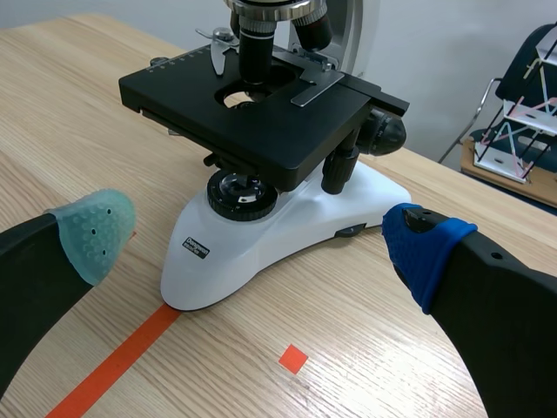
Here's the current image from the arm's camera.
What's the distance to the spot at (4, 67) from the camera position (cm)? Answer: 54.9 centimeters.
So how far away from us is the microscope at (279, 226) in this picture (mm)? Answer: 316 millimeters.
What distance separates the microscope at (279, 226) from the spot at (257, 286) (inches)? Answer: 2.8 inches.
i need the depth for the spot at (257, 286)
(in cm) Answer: 34.2 centimeters.
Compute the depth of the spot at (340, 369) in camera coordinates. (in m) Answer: 0.298 meters.
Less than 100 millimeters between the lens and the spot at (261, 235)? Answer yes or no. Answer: No.
